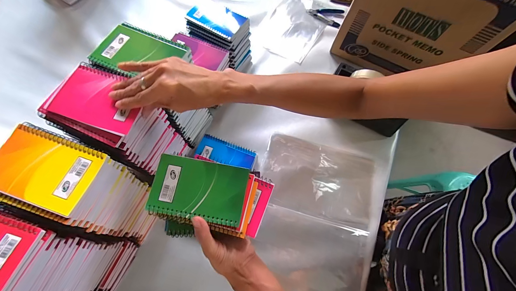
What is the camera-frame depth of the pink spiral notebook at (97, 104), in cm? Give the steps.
Edges: (59, 86), (139, 114)
Actual size parallel to the image plane: about 11.8 cm
Apparent size = sqrt((139 - 59)^2 + (114 - 86)^2) = 85 px
Focal length: about 220 px
Depth = focal length * actual size / apparent size = 220 * 11.8 / 85 = 30.5 cm
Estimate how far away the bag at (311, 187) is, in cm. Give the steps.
Edges: (261, 167), (371, 197)
Actual size parallel to the image plane: about 26.9 cm
Apparent size = sqrt((371 - 261)^2 + (197 - 167)^2) = 114 px
Depth = focal length * actual size / apparent size = 220 * 26.9 / 114 = 51.9 cm
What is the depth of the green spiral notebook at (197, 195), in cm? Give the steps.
Edges: (151, 183), (244, 199)
Actual size parallel to the image plane: about 13.2 cm
Apparent size = sqrt((244 - 151)^2 + (199 - 183)^2) = 94 px
Depth = focal length * actual size / apparent size = 220 * 13.2 / 94 = 30.9 cm
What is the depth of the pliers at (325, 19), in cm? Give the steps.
Edges: (306, 10), (343, 12)
Actual size parallel to the image plane: about 12.0 cm
Apparent size = sqrt((343 - 306)^2 + (12 - 10)^2) = 37 px
Depth = focal length * actual size / apparent size = 220 * 12.0 / 37 = 71.4 cm
